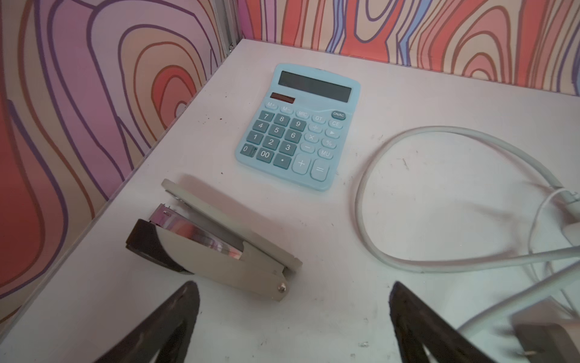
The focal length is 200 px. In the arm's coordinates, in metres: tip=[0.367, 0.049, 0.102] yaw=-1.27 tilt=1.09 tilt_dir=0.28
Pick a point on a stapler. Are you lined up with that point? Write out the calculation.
Stapler: at (216, 239)
Spot straight below the gripper: (287, 311)
Offset right in the picture ≈ -0.062 m
Offset up in the picture ≈ 0.047 m
Picture right, in the arm's axes = (cos(yaw), sin(yaw)) = (cos(-1.27), sin(-1.27)) = (0.296, -0.955)
Picture up, in the arm's axes = (-sin(yaw), cos(yaw)) = (0.955, 0.296)
Move = offset right · picture right + offset up · picture up = -0.062 · (0.296, -0.955) + 0.047 · (0.955, 0.296) = (0.027, 0.073) m
Target = tip + move = (0.367, 0.049) + (0.027, 0.073) = (0.394, 0.122) m
Length of the move = √(0.027² + 0.073²) = 0.078 m
Lined up (within 0.02 m)? 0.078 ≥ 0.02, so no
